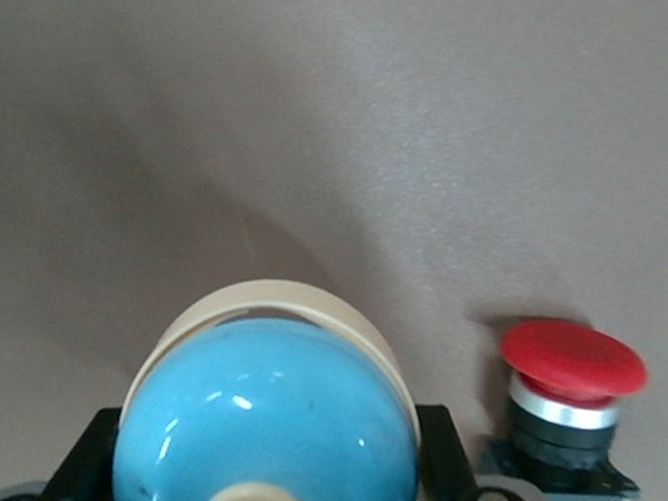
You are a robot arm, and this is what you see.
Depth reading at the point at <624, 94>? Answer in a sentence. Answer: I'd estimate 19.2 centimetres.
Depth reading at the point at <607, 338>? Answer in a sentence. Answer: I'd estimate 18.7 centimetres.
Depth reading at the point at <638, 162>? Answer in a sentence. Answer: I'd estimate 19.7 centimetres.
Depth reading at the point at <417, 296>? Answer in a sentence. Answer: I'd estimate 19.9 centimetres.
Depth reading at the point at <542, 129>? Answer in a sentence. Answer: I'd estimate 19.2 centimetres.
